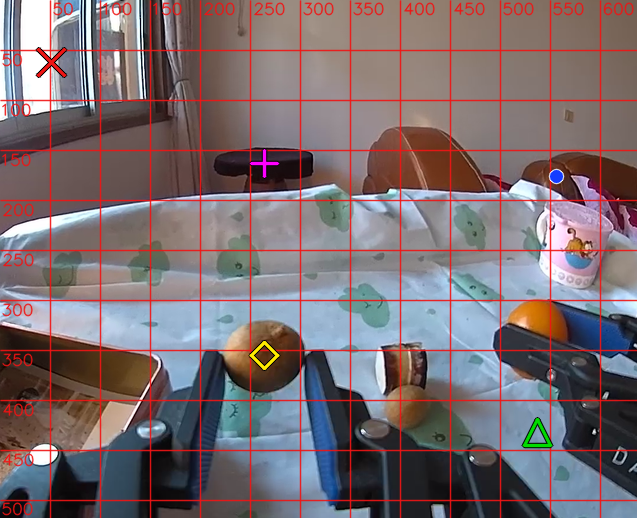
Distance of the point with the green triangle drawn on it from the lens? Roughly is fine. About 7 inches from the camera.
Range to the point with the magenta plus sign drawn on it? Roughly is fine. Around 76 inches.
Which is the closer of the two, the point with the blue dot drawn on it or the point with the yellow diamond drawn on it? The point with the yellow diamond drawn on it is the nearer one.
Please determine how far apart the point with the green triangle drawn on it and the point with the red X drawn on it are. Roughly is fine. I'd say 73 inches.
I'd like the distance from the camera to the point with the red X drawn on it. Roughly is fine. Depth: 43 inches.
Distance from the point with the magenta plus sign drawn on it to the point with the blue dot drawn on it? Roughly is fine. approx 76 inches
